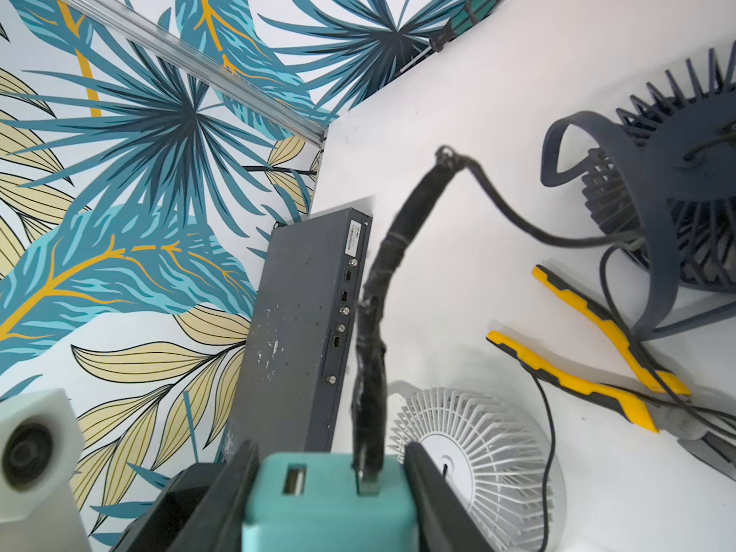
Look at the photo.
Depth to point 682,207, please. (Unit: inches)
8.5
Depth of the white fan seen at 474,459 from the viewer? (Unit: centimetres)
26.5
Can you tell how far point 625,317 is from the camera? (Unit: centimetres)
27.5
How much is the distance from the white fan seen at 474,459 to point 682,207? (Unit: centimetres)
20.2
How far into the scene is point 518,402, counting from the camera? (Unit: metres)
0.312
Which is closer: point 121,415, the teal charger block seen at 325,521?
teal charger block seen at 325,521
